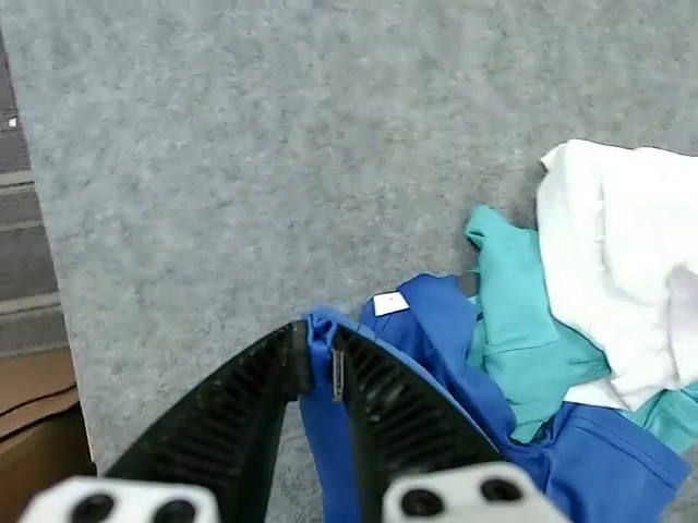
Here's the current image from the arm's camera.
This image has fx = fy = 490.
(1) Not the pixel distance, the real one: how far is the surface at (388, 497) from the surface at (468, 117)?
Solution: About 27.0 cm
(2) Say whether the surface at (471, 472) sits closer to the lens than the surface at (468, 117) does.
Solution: Yes
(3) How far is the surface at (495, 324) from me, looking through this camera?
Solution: About 28.9 cm
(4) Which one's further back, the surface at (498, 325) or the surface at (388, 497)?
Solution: The surface at (498, 325)
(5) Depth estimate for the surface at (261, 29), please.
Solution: About 29.6 cm
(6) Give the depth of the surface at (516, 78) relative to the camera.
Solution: About 30.6 cm
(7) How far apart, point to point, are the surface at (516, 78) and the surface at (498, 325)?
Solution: About 15.1 cm
